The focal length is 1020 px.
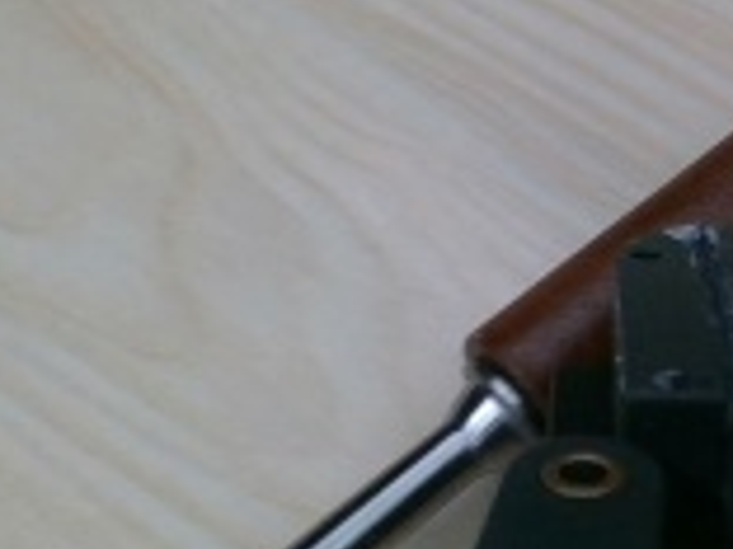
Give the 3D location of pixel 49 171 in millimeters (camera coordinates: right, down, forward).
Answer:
(-43, -15, 156)

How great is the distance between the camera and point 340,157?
0.479 feet

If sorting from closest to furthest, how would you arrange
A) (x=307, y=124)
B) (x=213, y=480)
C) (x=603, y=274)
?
1. (x=603, y=274)
2. (x=213, y=480)
3. (x=307, y=124)

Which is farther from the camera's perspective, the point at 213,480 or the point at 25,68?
the point at 25,68

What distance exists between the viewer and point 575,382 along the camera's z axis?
8.6 cm

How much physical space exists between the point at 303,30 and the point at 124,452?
69 mm

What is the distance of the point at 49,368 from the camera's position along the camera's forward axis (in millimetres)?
137

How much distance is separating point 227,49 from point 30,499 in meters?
0.07

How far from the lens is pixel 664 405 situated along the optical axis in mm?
70

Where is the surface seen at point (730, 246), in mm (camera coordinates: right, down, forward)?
(32, -2, 87)

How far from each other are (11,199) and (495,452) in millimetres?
81

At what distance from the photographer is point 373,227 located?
138 mm

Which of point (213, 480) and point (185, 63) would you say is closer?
point (213, 480)

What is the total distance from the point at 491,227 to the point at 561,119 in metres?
0.02

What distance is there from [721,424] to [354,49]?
4.01 inches

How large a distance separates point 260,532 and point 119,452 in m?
0.02

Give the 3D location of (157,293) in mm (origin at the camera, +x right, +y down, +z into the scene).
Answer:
(-26, 2, 140)

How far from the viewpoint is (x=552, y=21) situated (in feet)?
0.50

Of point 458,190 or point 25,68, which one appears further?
point 25,68

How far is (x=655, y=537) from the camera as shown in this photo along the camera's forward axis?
2.41 inches

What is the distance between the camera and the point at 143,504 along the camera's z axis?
0.12 metres

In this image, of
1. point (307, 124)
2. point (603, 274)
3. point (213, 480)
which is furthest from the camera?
point (307, 124)

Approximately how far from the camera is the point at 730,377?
70 millimetres
